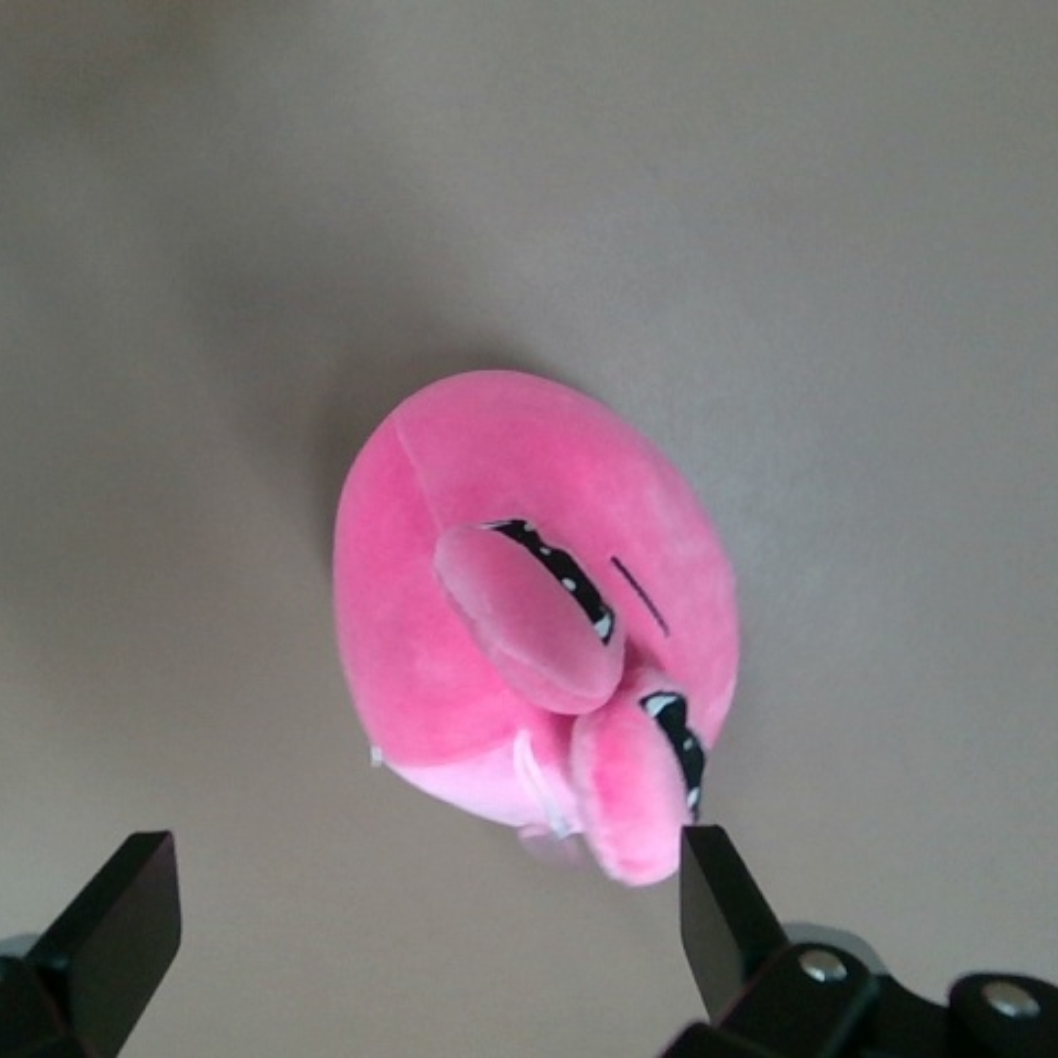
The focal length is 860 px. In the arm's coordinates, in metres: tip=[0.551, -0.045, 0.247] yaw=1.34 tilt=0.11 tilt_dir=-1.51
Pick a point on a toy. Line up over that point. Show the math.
Toy: at (536, 585)
Where the gripper would land: (481, 676)
Offset right in the image ≈ 0.018 m
Offset up in the image ≈ 0.035 m
Image right, in the arm's axes = (cos(yaw), sin(yaw)) = (cos(1.34), sin(1.34)) = (0.229, 0.973)
Image up, in the arm's axes = (-sin(yaw), cos(yaw)) = (-0.973, 0.229)
Move = offset right * image right + offset up * image up = 0.018 * (0.229, 0.973) + 0.035 * (-0.973, 0.229) = (-0.030, 0.026) m
New position = tip + move = (0.551, -0.045) + (-0.030, 0.026) = (0.521, -0.019) m
Length of the move = sqrt((-0.030)^2 + 0.026^2) = 0.040 m
Lined up to begin with (within 0.02 m)? 0.040 >= 0.02, so no
